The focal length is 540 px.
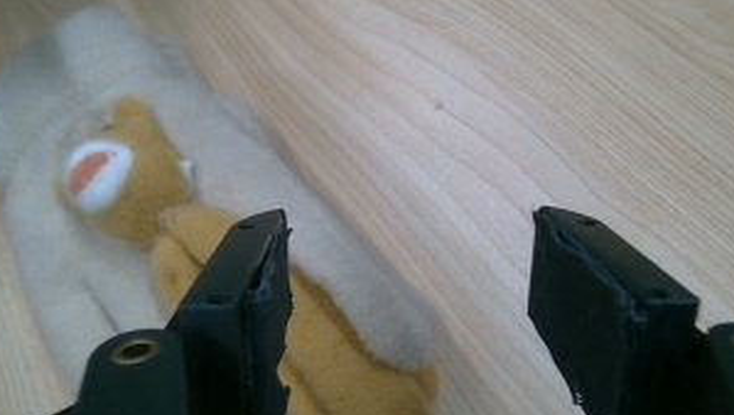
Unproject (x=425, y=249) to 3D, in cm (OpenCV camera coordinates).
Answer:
(2.1, 1.5, 19.3)

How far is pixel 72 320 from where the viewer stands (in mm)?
174

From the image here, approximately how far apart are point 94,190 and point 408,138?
0.116 m

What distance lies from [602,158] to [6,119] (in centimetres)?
22.1

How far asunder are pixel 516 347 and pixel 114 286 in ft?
0.431

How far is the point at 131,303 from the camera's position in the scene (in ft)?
0.548

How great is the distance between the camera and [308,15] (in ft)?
0.823

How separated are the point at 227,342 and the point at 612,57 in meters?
0.215

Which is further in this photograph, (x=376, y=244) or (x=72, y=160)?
(x=376, y=244)

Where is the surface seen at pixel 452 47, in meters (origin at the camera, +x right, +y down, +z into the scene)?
(0.038, -0.070, 0.235)

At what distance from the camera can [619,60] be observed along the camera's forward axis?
22.6cm

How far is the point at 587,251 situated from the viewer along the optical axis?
0.084 metres

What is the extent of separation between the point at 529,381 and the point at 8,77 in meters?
0.214

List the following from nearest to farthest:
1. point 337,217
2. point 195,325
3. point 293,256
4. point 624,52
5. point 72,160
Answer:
1. point 195,325
2. point 72,160
3. point 293,256
4. point 337,217
5. point 624,52

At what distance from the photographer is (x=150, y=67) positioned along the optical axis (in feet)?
0.635

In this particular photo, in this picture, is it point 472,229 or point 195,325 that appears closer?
point 195,325

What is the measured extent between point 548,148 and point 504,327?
7.4cm

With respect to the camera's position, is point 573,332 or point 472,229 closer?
point 573,332

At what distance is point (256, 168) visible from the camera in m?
0.186

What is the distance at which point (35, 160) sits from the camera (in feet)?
0.592

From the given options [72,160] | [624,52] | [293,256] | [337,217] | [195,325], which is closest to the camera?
[195,325]

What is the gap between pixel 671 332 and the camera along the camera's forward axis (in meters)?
0.069

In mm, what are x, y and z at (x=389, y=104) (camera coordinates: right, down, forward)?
(9, -43, 223)
